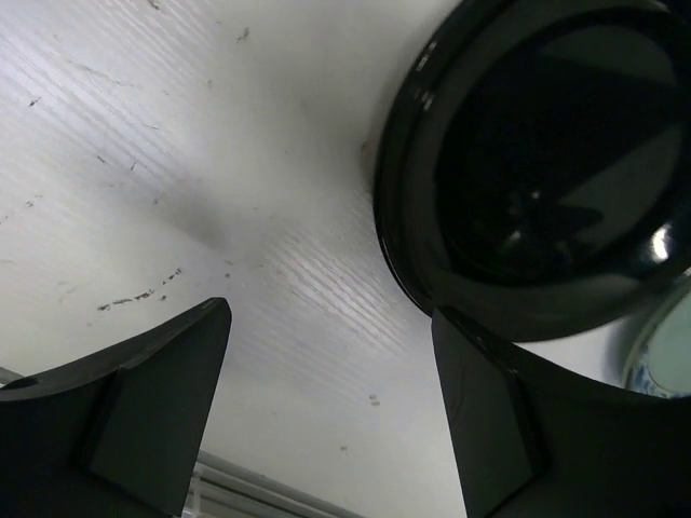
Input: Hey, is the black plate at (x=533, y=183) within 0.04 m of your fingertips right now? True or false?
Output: false
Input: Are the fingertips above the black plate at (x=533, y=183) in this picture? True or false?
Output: false
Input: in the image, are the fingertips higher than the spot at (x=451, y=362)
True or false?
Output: true
